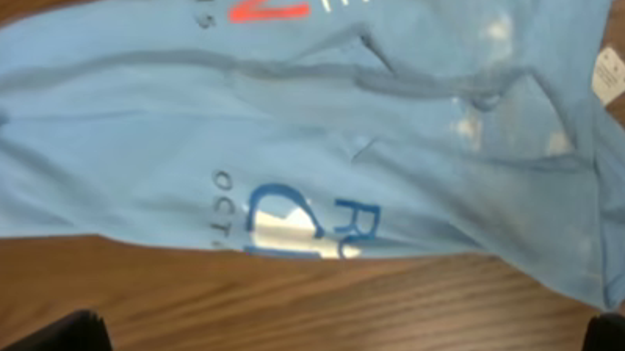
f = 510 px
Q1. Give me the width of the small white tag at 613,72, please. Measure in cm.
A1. 2.3

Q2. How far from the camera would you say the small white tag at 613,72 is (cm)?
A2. 29.7

